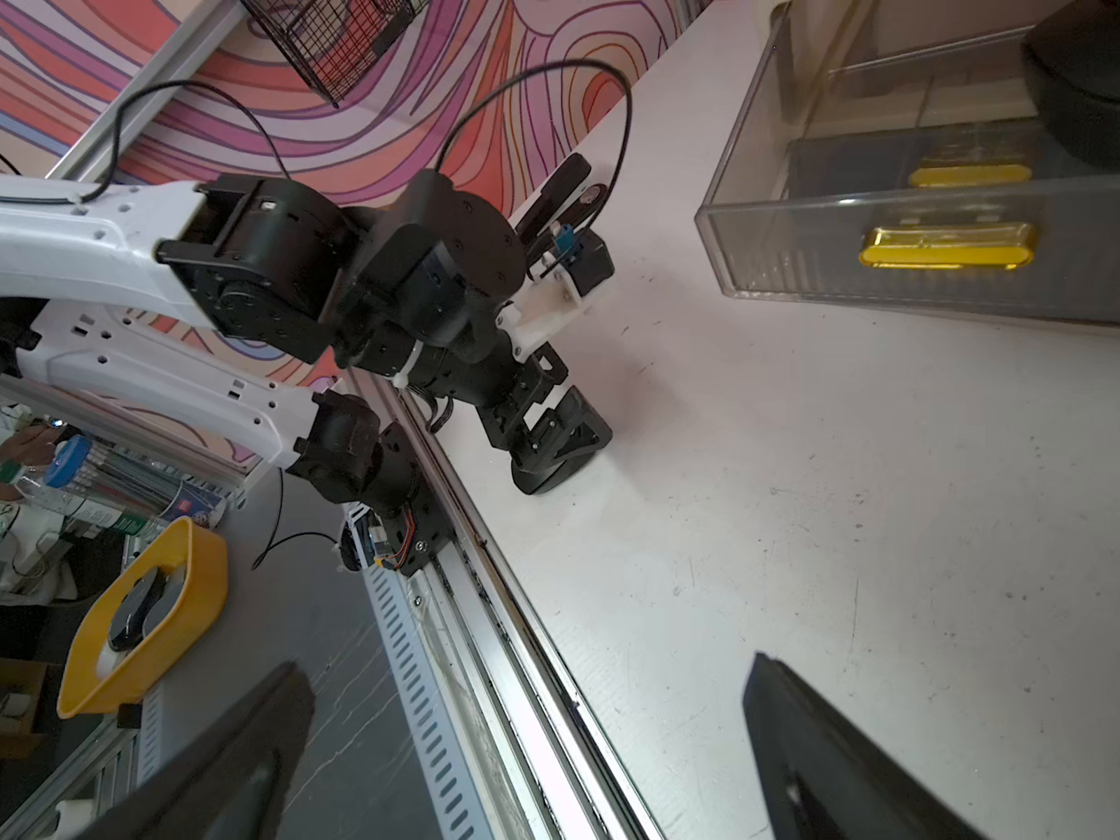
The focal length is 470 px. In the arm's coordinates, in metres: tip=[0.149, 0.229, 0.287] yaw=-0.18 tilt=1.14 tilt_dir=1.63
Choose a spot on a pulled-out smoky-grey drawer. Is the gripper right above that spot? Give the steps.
Pulled-out smoky-grey drawer: pixel (830, 247)
Going straight down, the gripper lands at: (742, 749)
Offset right in the image: about 0.104 m
Offset up in the image: about 0.165 m
Image right, in the arm's axes = (cos(yaw), sin(yaw)) = (cos(-0.18), sin(-0.18)) = (0.984, -0.179)
Image up, in the arm's axes = (-sin(yaw), cos(yaw)) = (0.179, 0.984)
Move = offset right * image right + offset up * image up = 0.104 * (0.984, -0.179) + 0.165 * (0.179, 0.984) = (0.132, 0.144) m
Goal = tip + move = (0.149, 0.229) + (0.132, 0.144) = (0.281, 0.373) m
Distance to move = sqrt(0.132^2 + 0.144^2) = 0.195 m
Lined up (within 0.02 m)? 0.195 >= 0.02, so no
